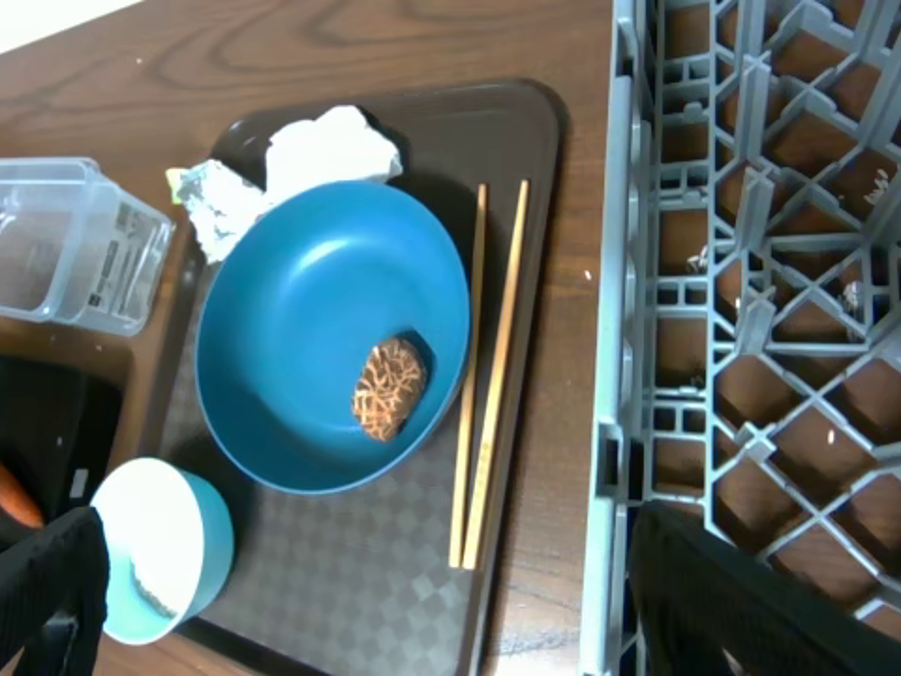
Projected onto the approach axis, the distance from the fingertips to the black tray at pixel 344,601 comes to 20.9 centimeters.
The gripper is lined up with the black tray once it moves 2.0 centimeters to the left and 24.4 centimeters down.
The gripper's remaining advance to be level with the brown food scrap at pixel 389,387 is 25.9 centimeters.
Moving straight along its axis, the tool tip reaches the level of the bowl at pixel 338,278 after 34.8 centimeters.
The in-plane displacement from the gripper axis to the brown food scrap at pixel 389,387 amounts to 0.8 centimeters to the right and 11.5 centimeters down.
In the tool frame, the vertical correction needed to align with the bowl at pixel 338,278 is 7.6 centimeters down.
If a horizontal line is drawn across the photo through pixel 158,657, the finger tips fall above it.
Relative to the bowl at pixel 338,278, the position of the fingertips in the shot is lower.
